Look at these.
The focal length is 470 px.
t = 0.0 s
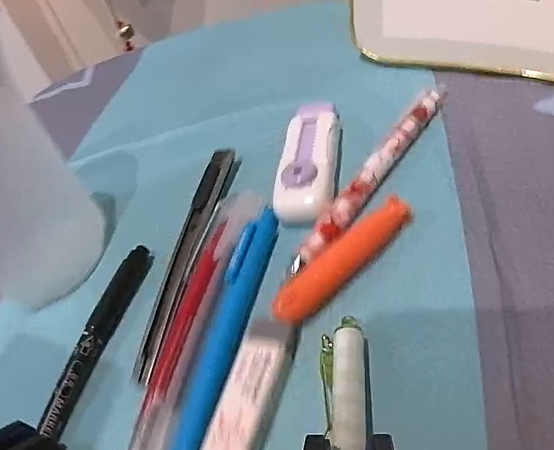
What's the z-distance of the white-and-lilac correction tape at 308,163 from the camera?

Close to 0.203 m.

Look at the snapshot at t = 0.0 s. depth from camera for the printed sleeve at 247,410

0.139 m, roughly.

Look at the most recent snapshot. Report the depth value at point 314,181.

Estimated at 0.198 m.

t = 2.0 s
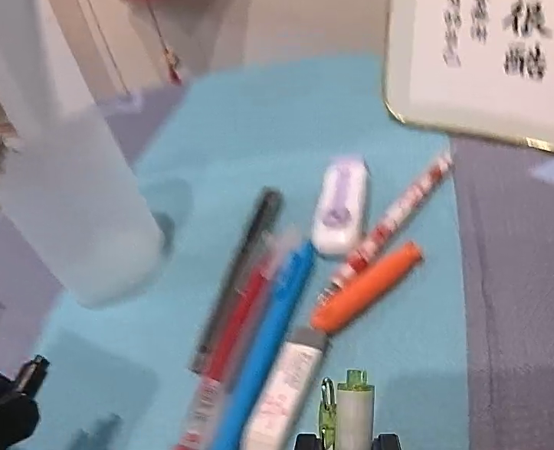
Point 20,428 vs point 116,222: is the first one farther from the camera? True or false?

False.

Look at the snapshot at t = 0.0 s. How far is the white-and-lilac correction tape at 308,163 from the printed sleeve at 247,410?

roughly 0.108 m

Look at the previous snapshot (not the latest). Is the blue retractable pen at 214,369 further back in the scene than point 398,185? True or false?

False.

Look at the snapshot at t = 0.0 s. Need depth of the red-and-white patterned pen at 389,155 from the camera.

Approximately 0.206 m.

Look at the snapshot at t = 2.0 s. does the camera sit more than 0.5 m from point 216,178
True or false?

False.

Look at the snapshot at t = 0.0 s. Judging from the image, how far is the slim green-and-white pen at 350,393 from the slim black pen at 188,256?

Roughly 0.103 m.

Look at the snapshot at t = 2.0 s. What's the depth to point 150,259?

0.276 m, roughly.

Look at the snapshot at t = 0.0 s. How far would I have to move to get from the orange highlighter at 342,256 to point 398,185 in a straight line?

Looks like 0.051 m.

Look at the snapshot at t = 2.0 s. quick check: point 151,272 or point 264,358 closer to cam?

point 264,358

